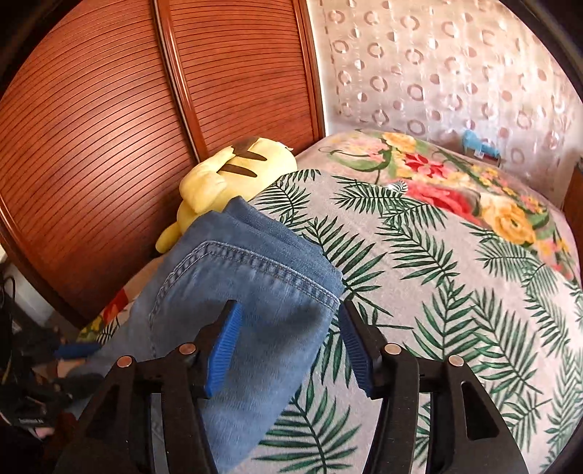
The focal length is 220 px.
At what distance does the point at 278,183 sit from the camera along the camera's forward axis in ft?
1.121

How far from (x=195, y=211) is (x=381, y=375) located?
474 millimetres

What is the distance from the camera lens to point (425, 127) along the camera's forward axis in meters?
1.384

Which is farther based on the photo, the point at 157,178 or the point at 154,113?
the point at 157,178

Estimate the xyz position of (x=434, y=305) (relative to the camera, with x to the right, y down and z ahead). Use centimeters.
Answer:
(12.9, 4.9, 16.9)

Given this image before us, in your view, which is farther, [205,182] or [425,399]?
[205,182]

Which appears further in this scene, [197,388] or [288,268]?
[288,268]

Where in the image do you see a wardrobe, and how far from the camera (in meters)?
[127, 109], 0.424 meters

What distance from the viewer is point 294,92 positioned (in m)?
0.864

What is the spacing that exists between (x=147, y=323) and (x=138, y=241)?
0.623m

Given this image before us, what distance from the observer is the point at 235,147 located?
54.9 centimetres

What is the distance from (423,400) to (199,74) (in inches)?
34.03

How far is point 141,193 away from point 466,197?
112.8 cm

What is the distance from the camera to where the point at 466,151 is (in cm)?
116.6

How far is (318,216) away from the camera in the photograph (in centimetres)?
27.4

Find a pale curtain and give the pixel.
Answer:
[455,65]

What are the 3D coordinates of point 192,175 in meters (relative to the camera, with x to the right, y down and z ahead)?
(-0.235, -0.180, 0.488)

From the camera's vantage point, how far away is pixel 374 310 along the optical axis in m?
0.180

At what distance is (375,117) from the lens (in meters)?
1.616
